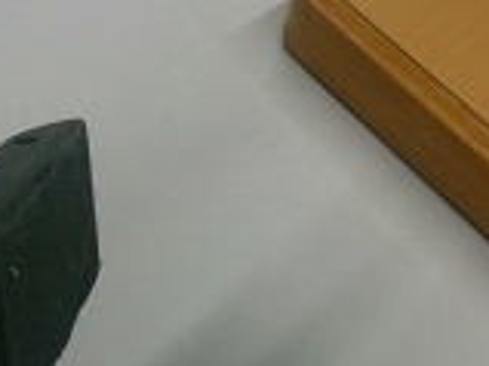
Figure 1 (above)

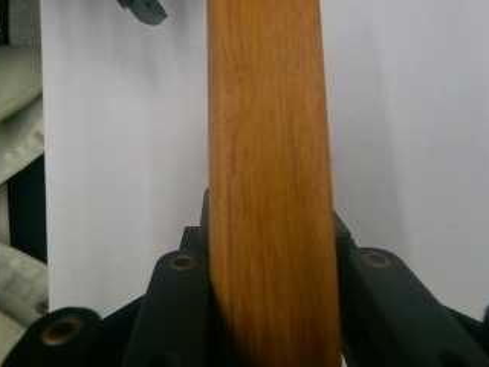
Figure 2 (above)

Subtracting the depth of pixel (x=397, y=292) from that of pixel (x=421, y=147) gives 14.8 cm.
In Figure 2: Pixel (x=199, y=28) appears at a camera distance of 23.5 cm.
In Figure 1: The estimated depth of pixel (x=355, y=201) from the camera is 16.6 cm.
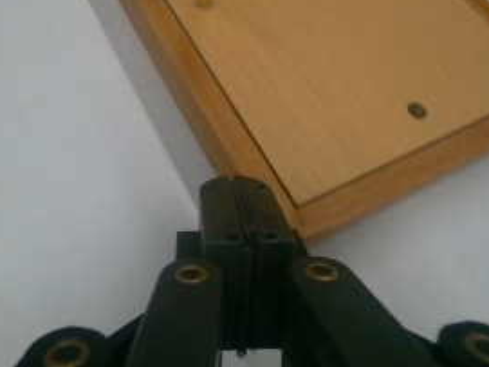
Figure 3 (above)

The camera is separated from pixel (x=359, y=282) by 6.9 cm.
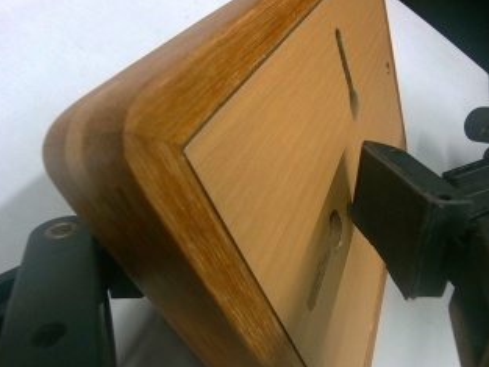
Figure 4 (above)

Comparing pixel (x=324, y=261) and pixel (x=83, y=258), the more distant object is pixel (x=324, y=261).
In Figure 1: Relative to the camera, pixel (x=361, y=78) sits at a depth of 17.2 cm.
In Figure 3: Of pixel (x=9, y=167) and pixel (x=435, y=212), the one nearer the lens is pixel (x=9, y=167).
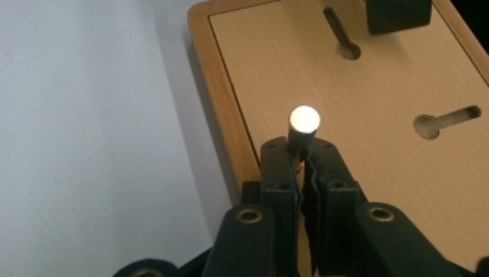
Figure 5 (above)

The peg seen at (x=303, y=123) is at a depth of 8.2 cm.
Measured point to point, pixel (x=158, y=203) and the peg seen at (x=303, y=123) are 6.0 cm apart.
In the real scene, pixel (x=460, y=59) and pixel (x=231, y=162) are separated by 10.6 cm, point to point.
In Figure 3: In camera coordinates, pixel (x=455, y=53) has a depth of 14.4 cm.
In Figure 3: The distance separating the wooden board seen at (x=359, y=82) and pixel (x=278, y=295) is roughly 8.2 cm.
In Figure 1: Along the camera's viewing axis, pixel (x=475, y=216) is 16.5 cm out.
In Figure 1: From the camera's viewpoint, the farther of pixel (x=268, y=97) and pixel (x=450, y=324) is pixel (x=268, y=97).
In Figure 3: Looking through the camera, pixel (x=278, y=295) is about 7.6 cm away.
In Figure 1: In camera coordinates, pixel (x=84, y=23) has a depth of 18.1 cm.
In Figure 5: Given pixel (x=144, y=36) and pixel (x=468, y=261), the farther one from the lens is pixel (x=144, y=36).
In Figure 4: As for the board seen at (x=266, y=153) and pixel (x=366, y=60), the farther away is pixel (x=366, y=60).
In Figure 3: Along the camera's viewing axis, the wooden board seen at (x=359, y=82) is 13.1 cm out.
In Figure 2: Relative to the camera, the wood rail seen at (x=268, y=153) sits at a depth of 7.1 cm.
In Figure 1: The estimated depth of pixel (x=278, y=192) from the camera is 16.3 cm.
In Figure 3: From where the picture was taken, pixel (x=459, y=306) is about 13.0 cm away.
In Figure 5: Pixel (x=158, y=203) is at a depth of 11.2 cm.
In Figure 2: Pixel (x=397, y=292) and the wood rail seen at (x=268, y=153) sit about 3.7 cm from each other.
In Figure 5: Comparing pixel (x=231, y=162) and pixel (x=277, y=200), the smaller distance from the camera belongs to pixel (x=277, y=200).
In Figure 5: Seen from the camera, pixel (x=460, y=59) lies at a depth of 12.8 cm.
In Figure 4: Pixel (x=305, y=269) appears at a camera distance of 8.3 cm.
